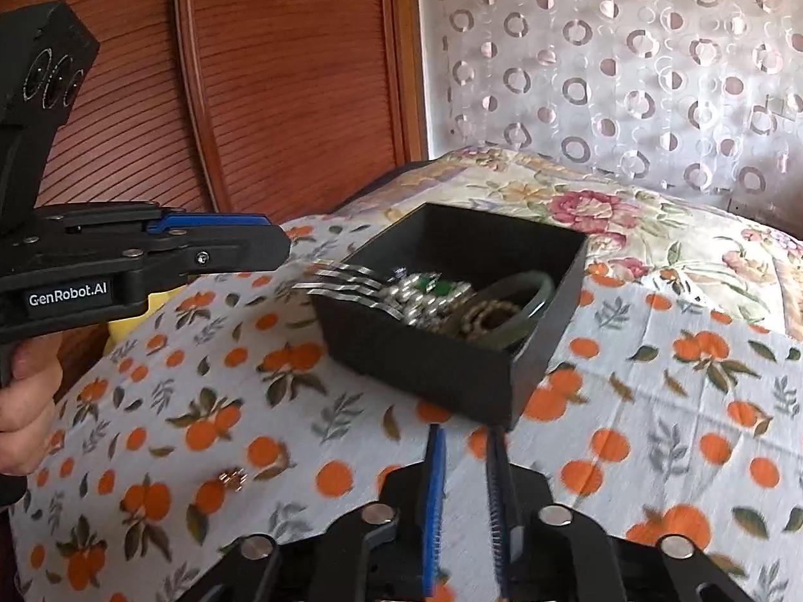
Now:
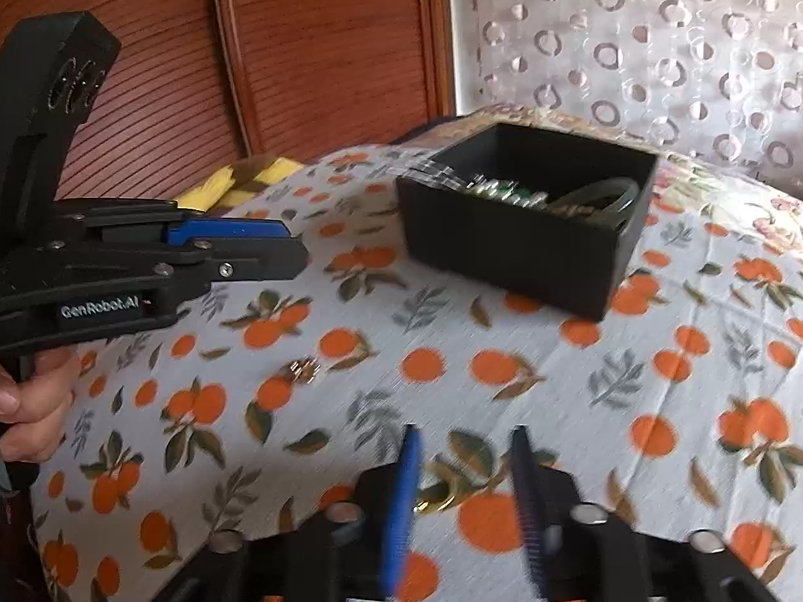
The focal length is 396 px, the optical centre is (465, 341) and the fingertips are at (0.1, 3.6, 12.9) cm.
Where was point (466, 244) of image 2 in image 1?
[376, 355]
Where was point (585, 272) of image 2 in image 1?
[486, 390]
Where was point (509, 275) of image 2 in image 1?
[420, 384]
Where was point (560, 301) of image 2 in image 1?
[469, 411]
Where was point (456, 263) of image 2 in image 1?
[372, 370]
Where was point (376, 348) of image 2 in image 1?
[295, 459]
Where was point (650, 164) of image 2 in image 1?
[579, 245]
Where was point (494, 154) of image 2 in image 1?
[418, 242]
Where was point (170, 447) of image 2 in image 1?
[128, 538]
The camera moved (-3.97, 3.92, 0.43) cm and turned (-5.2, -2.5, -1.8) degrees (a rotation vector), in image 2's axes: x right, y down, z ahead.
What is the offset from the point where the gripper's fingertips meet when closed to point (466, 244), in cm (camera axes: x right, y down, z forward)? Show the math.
Same point in image 1: (376, 355)
Lens distortion: small
Without the rotation = (376, 355) rotated by (5.2, 2.5, 1.8) degrees = (394, 317)
Parallax in y = 317 - 244 = 73 px
Pixels from centre = 317 - 341 = -24 px
Depth = (focal length * move down - pixels from centre * move ahead) / parallax = (396 * 3.92 - (-24) * 0.43) / 73 = (1552.32 - (-10.32)) / 73 = 1562.64 / 73 = 21.4 cm
Right of the camera ≈ 0.1 cm
Down from the camera ≈ -5.4 cm
Offset = (right, down, depth) - fingertips = (0.1, -5.4, 21.4) - (0.1, 3.6, 12.9) = (0.0, -9.0, 8.5) cm
Is that point where the fingertips would close? no
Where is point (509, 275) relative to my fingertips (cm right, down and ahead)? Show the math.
Same point in image 1: (420, 384)
Lens distortion: small
Without the rotation = (420, 384) rotated by (5.2, 2.5, 1.8) degrees = (437, 347)
Parallax in x = 437 - 509 = -72 px
Pixels from centre = 437 - 465 = -28 px
Depth = (focal length * move right - pixels from centre * move ahead) / parallax = (396 * (-3.97) - (-28) * 0.43) / (-72) = (-1572.12 - (-12.04)) / (-72) = -1560.08 / (-72) = 21.7 cm
Right of the camera = (x - centre x) * depth / focal length = (509 - 465) * 21.7 / 396 = 2.4 cm
Down from the camera = (y - centre y) * depth / focal length = (275 - 341) * 21.7 / 396 = -3.6 cm
Offset = (right, down, depth) - fingertips = (2.4, -3.6, 21.7) - (0.1, 3.6, 12.9) = (2.3, -7.2, 8.8) cm
Is that point where the fingertips would close? no
